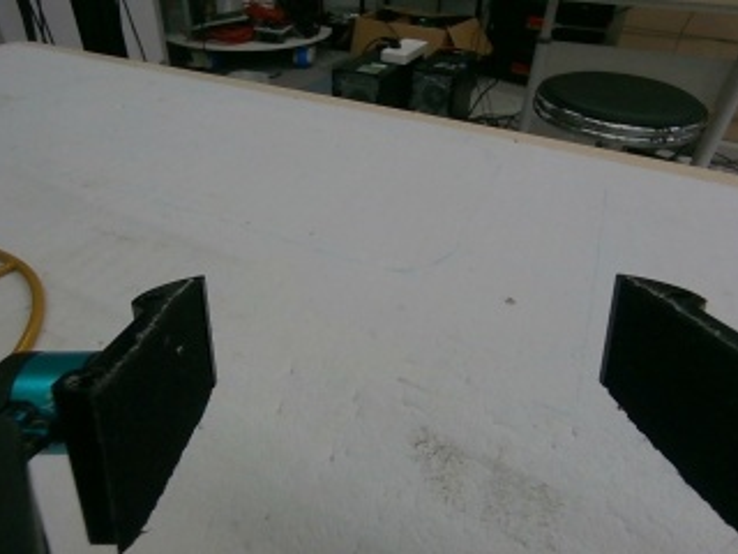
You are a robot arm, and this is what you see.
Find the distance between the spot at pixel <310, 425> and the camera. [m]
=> About 0.176 m.
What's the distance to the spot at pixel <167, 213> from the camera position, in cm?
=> Depth: 28.5 cm.
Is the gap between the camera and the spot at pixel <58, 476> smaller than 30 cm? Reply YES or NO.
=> YES
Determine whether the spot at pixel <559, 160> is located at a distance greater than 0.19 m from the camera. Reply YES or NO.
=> YES
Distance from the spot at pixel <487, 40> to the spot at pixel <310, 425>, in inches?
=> ~111.0 in
